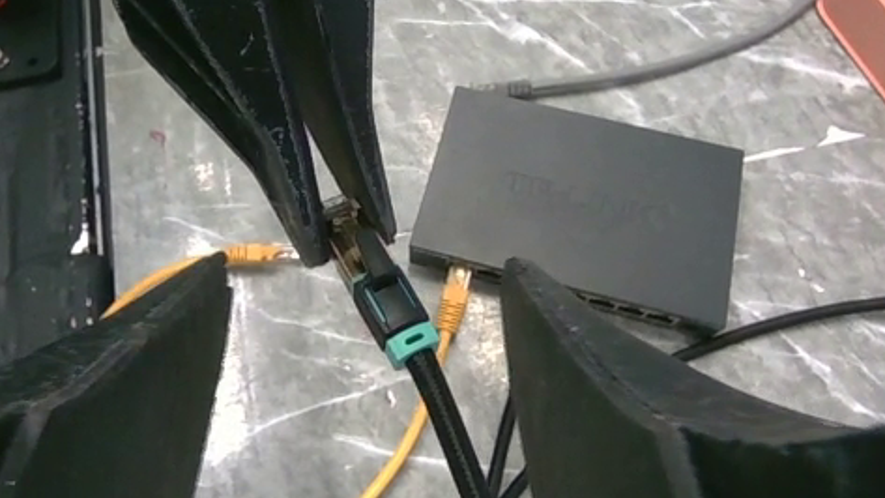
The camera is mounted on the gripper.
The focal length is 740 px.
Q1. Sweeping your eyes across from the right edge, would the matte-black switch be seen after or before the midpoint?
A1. before

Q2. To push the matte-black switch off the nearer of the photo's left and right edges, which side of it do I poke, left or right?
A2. left

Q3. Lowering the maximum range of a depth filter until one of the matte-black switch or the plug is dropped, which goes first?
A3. the matte-black switch

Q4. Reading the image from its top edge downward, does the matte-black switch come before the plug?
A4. yes

